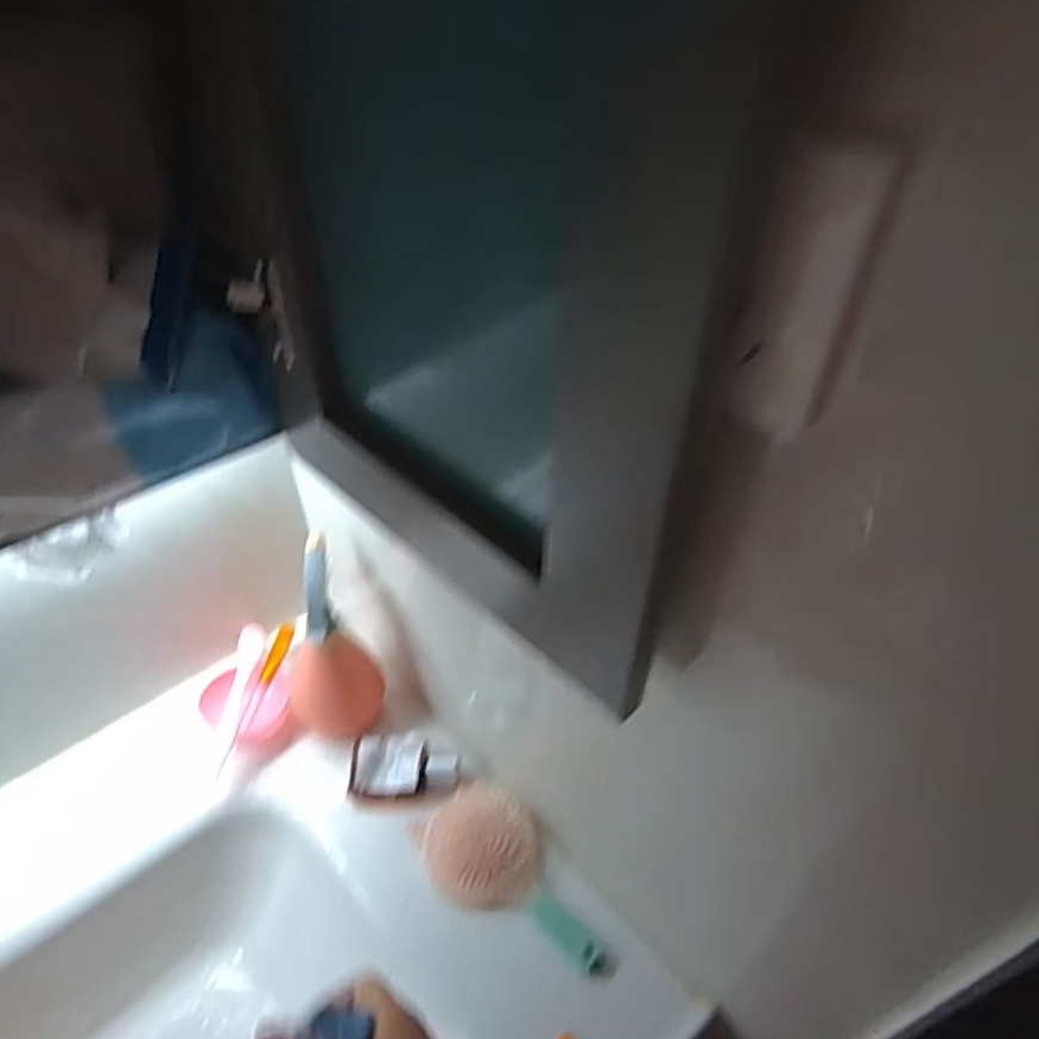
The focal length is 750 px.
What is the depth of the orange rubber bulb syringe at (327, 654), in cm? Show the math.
Opposite edges: (305, 545), (381, 719)
Physical span across the line of sight ≈ 16.1 cm
Apparent span = sqrt((381 - 305)^2 + (719 - 545)^2) = 190 px
Distance = focal length * physical span / apparent span = 750 * 16.1 / 190 = 63.6 cm
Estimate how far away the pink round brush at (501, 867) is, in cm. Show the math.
Opposite edges: (477, 780), (586, 976)
Physical span across the line of sight ≈ 17.8 cm
Apparent span = sqrt((586 - 477)^2 + (976 - 780)^2) = 224 px
Distance = focal length * physical span / apparent span = 750 * 17.8 / 224 = 59.6 cm
